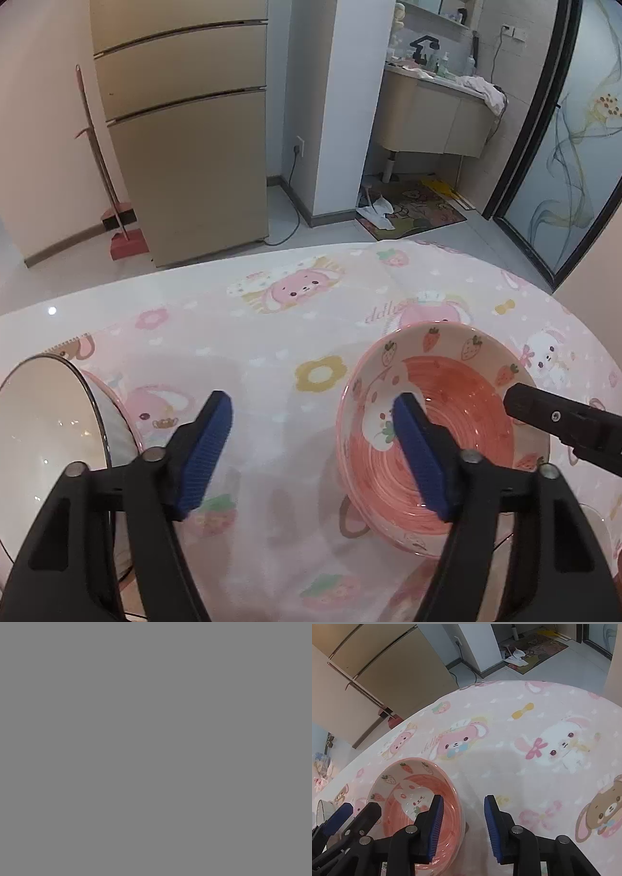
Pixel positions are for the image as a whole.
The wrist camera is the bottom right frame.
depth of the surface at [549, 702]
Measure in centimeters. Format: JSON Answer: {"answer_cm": 18.3}
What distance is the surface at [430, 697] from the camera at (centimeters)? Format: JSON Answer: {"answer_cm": 113.2}
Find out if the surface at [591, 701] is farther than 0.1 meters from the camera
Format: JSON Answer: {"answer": true}
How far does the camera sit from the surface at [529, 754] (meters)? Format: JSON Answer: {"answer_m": 0.167}
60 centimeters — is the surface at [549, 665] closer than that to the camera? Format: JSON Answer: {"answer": false}
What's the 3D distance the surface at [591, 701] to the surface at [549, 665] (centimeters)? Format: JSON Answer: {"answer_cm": 125.3}
